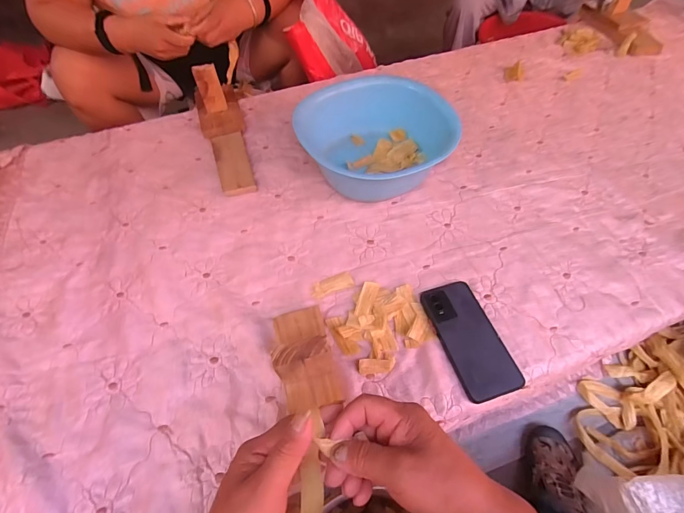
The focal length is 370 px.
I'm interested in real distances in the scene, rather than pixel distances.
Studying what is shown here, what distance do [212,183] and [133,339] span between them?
1.035 ft

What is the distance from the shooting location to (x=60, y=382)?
489 mm

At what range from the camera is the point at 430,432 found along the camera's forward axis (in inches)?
11.37

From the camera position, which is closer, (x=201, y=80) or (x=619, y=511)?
(x=619, y=511)

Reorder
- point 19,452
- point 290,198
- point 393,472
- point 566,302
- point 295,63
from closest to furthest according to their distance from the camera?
point 393,472 < point 19,452 < point 566,302 < point 290,198 < point 295,63

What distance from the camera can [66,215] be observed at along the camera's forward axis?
2.172 ft

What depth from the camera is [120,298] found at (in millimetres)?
559

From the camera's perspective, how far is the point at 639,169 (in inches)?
27.27

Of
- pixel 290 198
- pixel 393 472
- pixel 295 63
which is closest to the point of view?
pixel 393 472

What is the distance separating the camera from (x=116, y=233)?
2.073 ft

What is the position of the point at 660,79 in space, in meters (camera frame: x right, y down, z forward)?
(0.743, -0.414, 0.854)

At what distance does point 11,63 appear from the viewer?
1.667m

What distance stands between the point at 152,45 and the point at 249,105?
0.211 meters

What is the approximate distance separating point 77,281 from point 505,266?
0.678m

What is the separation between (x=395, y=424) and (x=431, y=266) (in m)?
0.326

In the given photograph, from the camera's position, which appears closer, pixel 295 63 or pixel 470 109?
pixel 470 109

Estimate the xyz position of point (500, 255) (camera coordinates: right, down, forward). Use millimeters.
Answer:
(257, -1, 592)

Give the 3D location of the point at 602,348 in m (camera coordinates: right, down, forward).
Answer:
(0.363, 0.129, 0.511)

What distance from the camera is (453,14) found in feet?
3.709

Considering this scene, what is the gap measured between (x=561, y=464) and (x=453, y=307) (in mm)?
452

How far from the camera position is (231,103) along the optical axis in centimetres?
78.2

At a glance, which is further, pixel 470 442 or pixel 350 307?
pixel 470 442

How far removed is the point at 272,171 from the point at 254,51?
48.4cm
